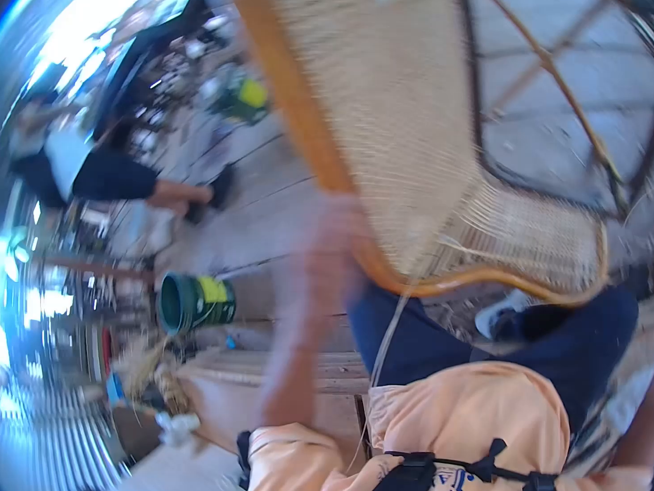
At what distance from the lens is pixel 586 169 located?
589 mm

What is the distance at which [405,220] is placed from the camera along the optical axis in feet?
1.39

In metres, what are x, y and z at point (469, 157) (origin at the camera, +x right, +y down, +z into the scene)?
(0.305, -0.199, 0.519)

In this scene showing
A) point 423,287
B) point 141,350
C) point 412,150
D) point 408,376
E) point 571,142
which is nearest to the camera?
point 412,150

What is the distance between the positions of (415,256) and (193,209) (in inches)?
67.89

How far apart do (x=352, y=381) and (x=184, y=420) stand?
87.2 centimetres

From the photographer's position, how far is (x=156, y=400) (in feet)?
3.36

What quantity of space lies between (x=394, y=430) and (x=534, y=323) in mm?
411

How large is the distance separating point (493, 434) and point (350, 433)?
1.586 ft

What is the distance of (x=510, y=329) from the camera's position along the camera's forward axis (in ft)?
1.81

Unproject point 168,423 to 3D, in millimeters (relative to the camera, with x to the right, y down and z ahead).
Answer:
(-764, 797, 909)

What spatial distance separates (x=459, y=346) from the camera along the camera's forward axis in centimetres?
39.0

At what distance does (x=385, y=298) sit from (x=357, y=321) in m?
0.07

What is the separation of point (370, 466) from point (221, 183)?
1706 millimetres

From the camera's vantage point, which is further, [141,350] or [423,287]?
[141,350]

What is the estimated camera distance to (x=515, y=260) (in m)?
0.48

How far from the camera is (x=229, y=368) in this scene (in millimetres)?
1057

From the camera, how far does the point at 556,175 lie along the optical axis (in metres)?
0.63

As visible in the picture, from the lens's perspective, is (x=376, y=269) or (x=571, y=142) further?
(x=571, y=142)

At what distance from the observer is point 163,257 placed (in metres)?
2.08

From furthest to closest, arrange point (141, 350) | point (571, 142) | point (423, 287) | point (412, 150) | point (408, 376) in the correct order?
1. point (141, 350)
2. point (571, 142)
3. point (423, 287)
4. point (408, 376)
5. point (412, 150)

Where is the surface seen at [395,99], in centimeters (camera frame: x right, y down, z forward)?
(7.8, -17.9, 29.1)

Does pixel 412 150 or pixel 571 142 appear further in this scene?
pixel 571 142
